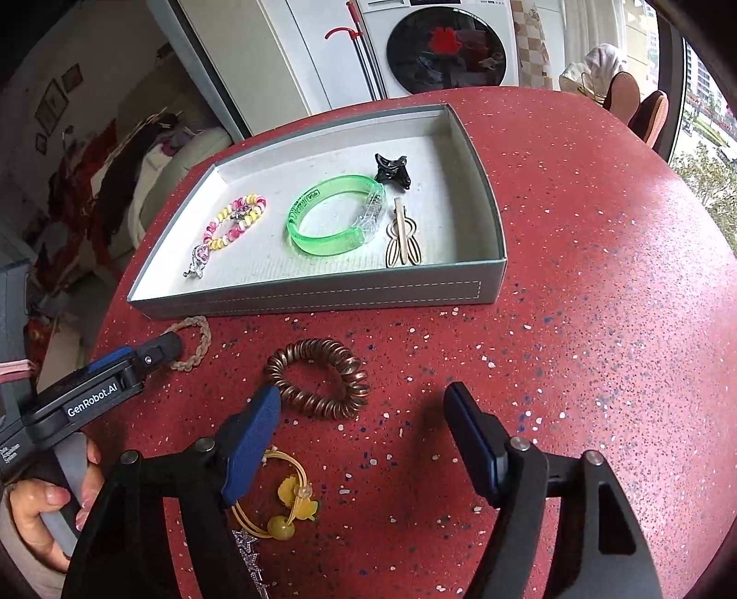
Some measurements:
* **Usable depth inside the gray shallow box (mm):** 32
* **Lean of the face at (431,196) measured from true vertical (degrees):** 89
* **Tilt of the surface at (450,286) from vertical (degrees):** 2
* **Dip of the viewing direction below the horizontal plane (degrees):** 54
